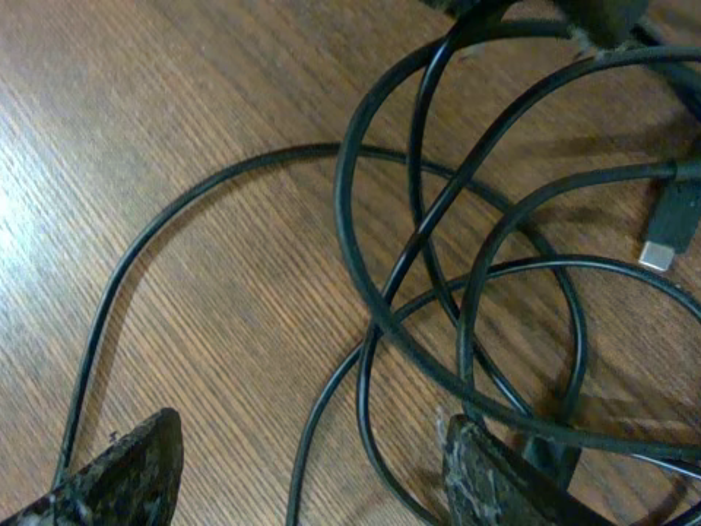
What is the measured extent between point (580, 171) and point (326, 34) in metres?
0.091

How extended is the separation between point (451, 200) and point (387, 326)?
0.141 ft

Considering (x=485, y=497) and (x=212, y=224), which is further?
(x=212, y=224)

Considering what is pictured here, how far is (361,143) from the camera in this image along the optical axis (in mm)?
150

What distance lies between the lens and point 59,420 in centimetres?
14.7

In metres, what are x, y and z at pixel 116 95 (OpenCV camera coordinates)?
(-0.080, -0.057, 0.155)

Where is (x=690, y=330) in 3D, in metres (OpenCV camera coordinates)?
(0.098, 0.020, 0.143)

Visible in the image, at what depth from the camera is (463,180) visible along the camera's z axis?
0.476 feet

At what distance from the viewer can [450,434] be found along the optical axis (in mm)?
94

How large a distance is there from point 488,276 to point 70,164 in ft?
0.462

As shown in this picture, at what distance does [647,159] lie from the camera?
0.483 feet

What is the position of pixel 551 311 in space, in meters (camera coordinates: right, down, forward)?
(0.059, 0.015, 0.145)

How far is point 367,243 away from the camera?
0.148m

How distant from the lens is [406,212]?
5.84 inches

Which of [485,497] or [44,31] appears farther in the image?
[44,31]

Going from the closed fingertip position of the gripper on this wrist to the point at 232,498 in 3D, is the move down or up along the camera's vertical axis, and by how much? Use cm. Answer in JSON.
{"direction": "down", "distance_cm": 3.8}

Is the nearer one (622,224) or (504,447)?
(504,447)

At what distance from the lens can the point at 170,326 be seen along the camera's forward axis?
148 mm

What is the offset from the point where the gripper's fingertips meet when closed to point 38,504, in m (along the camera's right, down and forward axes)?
(-0.032, -0.004, -0.038)

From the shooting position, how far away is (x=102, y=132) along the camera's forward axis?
0.505 feet

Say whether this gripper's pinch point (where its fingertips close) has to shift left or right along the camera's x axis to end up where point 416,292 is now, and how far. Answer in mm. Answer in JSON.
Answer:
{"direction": "right", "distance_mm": 27}

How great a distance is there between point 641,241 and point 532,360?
4.8 centimetres

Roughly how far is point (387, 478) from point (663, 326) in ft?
0.301

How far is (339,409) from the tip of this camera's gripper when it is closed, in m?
0.051

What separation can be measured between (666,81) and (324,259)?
117mm
